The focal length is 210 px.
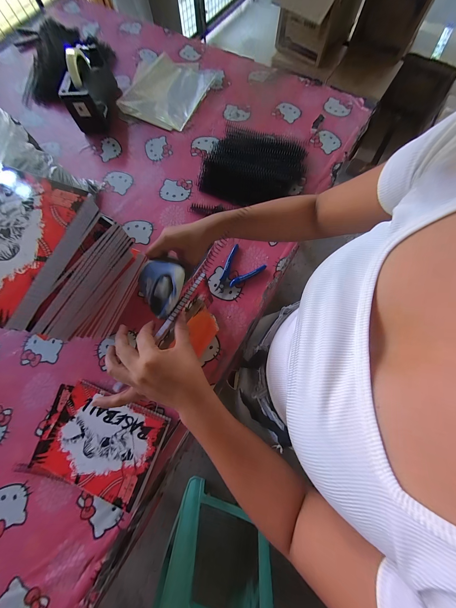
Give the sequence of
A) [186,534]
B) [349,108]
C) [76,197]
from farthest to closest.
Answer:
[186,534] > [349,108] > [76,197]

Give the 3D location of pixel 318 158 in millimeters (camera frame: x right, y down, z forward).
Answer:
(240, -387, 555)

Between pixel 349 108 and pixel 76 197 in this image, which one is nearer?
pixel 76 197

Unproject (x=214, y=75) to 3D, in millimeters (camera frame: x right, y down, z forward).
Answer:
(-42, -716, 653)

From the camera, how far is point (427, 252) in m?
0.15

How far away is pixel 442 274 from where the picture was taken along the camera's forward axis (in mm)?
136

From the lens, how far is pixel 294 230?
351mm

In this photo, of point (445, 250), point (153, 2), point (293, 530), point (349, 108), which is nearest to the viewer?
point (445, 250)

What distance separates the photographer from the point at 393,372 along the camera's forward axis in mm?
141

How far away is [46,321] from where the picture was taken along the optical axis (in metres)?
0.30

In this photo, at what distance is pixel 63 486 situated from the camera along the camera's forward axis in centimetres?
36.7

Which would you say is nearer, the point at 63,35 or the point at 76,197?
the point at 76,197

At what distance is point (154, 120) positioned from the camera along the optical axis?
605mm

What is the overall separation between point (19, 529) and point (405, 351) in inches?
24.81

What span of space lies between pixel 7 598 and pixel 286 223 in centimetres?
75.1

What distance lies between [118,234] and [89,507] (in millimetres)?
475

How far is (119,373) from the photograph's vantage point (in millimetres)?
252

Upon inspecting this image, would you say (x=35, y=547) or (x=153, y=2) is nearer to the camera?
(x=35, y=547)

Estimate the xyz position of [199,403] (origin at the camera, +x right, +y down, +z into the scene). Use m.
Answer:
(-0.033, 0.115, 0.242)

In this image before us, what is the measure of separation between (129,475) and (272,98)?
1.00 meters

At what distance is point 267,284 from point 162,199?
1.137 ft

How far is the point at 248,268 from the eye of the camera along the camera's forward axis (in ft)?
1.57

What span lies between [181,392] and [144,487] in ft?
0.86
